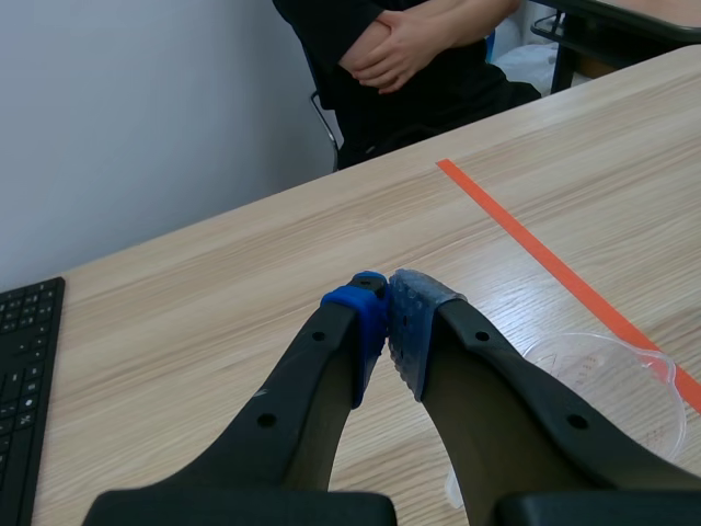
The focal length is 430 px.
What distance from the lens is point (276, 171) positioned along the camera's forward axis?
42.55 inches

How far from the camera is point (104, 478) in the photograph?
361 millimetres

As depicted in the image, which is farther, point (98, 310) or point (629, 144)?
point (629, 144)

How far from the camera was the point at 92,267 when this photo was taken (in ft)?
1.835

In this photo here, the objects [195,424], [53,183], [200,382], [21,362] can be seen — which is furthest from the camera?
[53,183]

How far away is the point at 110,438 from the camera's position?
0.385 m

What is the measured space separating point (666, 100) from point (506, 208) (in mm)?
341

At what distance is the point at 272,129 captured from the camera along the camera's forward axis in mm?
1020

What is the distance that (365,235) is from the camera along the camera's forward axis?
1.707 feet

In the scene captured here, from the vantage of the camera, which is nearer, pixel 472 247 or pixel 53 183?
pixel 472 247

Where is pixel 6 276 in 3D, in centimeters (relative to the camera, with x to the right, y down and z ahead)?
(-47.2, 0.7, 57.7)

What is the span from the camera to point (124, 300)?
1.664ft

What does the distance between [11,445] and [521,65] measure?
2.332 metres

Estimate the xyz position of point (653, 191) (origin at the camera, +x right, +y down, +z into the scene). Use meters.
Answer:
(0.348, -0.094, 0.495)

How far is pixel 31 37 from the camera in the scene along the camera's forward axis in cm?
55.8

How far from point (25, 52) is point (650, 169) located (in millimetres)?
809

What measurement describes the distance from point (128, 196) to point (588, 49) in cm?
123.8
